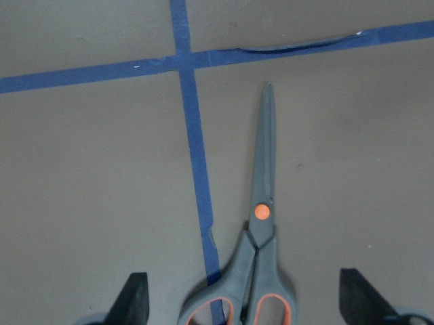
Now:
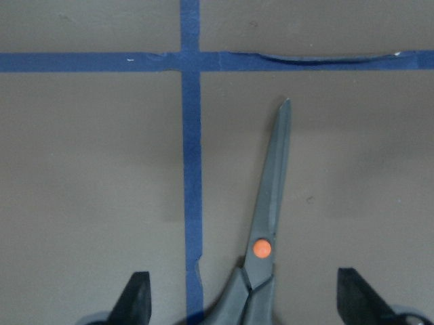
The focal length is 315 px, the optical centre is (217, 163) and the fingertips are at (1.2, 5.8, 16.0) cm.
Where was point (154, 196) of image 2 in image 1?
[168, 177]
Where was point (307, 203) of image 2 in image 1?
[297, 169]
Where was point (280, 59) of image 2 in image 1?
[259, 51]
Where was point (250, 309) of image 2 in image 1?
[258, 264]
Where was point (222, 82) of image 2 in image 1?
[213, 76]
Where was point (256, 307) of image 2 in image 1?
[263, 262]
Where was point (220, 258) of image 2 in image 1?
[229, 224]
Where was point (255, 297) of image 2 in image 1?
[261, 253]
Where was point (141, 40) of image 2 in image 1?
[143, 50]
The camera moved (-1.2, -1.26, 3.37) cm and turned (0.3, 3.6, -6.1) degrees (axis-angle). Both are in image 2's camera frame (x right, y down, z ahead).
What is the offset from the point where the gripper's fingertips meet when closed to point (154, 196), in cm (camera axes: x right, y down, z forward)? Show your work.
In image 1: (168, 177)
Lens distortion: small
Corrected for the turn = (168, 177) rotated by (-0.3, -3.6, 6.1) degrees = (146, 172)
Shift in y = 172 - 196 = -24 px
Pixels from centre = 172 - 163 = 9 px
Depth = (focal length * move down - pixels from centre * move ahead) / shift = (315 * (-1.26) - 9 * 3.37) / (-24) = (-396.9 - 30.33) / (-24) = -427.23 / (-24) = 17.8 cm
Right of the camera = (x - centre x) * depth / focal length = (154 - 217) * 17.8 / 315 = -3.6 cm
Down from the camera = (y - centre y) * depth / focal length = (196 - 163) * 17.8 / 315 = 1.9 cm
Offset = (right, down, depth) - fingertips = (-3.6, 1.9, 17.8) - (1.2, 5.8, 16.0) = (-4.8, -3.9, 1.8) cm
Between the fingers? no
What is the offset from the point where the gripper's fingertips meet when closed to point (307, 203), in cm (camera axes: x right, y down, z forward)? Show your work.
In image 1: (297, 169)
Lens distortion: small
Corrected for the turn = (297, 169) rotated by (-0.3, -3.6, 6.1) degrees = (275, 178)
Shift in x = 275 - 307 = -32 px
Pixels from centre = 275 - 217 = 58 px
Depth = (focal length * move right - pixels from centre * move ahead) / shift = (315 * (-1.2) - 58 * 3.37) / (-32) = (-378 - 195.46) / (-32) = -573.46 / (-32) = 17.9 cm
Right of the camera = (x - centre x) * depth / focal length = (307 - 217) * 17.9 / 315 = 5.1 cm
Down from the camera = (y - centre y) * depth / focal length = (203 - 163) * 17.9 / 315 = 2.3 cm
Offset = (right, down, depth) - fingertips = (5.1, 2.3, 17.9) - (1.2, 5.8, 16.0) = (3.9, -3.5, 1.9) cm
Between the fingers? no
